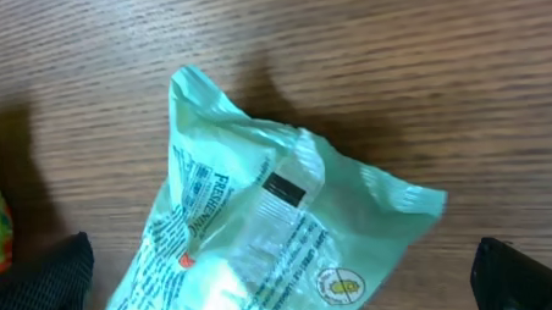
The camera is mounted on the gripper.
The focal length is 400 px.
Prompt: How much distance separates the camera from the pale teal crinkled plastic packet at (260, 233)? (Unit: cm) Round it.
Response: 10 centimeters

